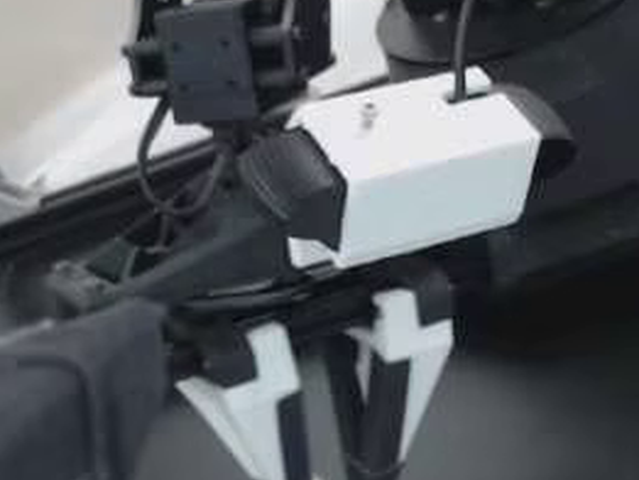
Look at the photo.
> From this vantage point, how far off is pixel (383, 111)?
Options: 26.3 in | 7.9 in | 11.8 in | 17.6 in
17.6 in
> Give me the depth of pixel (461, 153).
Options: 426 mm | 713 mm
426 mm
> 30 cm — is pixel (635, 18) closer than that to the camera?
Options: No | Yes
No
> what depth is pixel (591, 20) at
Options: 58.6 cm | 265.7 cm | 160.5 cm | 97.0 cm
58.6 cm
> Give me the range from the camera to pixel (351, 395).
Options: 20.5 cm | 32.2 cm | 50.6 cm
50.6 cm
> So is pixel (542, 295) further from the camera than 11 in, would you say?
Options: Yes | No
Yes
